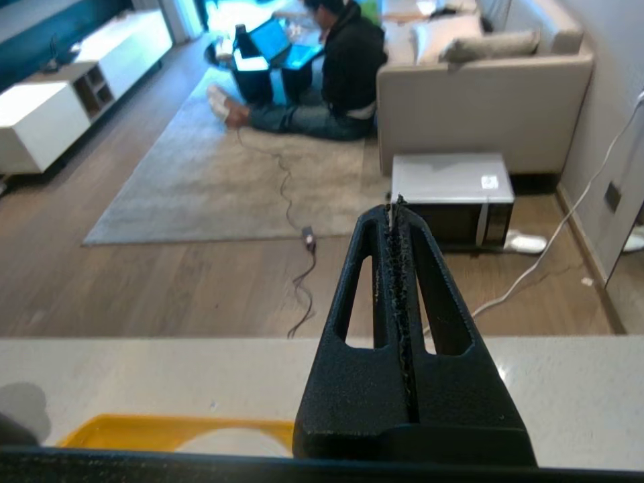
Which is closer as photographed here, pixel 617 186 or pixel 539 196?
pixel 617 186

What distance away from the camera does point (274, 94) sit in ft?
9.668

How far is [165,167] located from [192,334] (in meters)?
1.334

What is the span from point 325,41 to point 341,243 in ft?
4.061

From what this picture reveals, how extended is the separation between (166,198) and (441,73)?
5.113 ft

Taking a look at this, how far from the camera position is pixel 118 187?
2.544 metres

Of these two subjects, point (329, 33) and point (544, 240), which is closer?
point (544, 240)

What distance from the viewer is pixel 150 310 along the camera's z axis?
179.7 cm

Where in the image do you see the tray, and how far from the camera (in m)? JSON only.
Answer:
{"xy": [139, 429], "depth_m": 0.575}

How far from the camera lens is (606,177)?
159.2 cm

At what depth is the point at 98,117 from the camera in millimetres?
3030

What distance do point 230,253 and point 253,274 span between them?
19.4 centimetres

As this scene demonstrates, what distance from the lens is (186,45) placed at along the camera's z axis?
4.414 metres

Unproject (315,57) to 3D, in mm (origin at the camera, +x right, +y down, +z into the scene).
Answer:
(-35, -1126, 2631)

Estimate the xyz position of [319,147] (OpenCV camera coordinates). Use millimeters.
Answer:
(-10, -570, 2605)

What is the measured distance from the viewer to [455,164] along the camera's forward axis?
6.192 ft

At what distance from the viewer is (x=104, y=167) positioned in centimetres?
274.6

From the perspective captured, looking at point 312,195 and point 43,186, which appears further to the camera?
point 43,186
